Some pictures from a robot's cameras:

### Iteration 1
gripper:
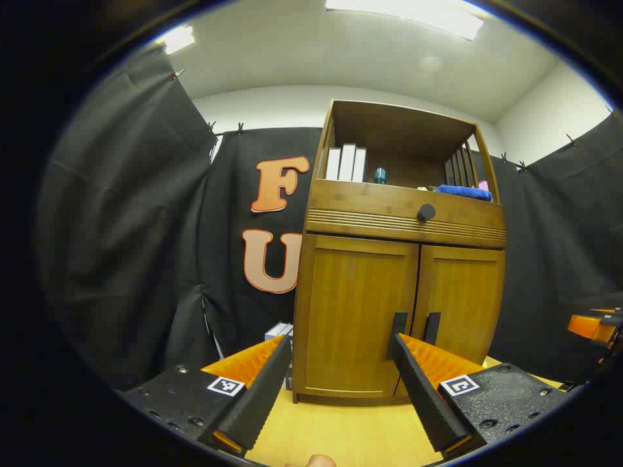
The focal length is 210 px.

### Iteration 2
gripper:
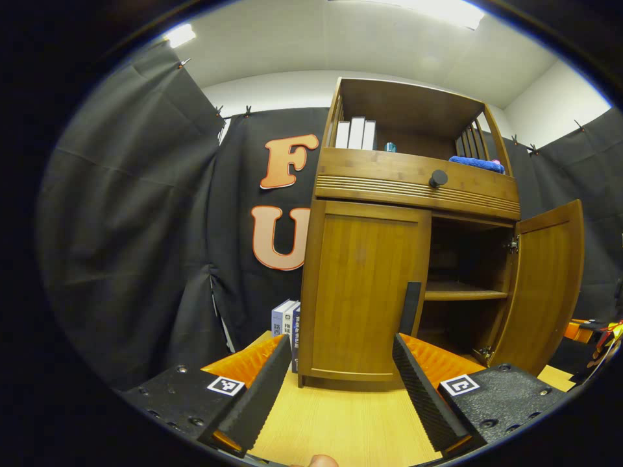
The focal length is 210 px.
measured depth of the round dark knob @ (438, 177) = 15 in
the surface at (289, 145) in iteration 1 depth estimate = 40 in
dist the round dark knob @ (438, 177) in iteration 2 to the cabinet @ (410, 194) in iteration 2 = 3 in
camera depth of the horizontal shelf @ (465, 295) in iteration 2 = 15 in
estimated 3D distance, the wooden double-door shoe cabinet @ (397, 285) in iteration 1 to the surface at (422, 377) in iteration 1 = 16 in
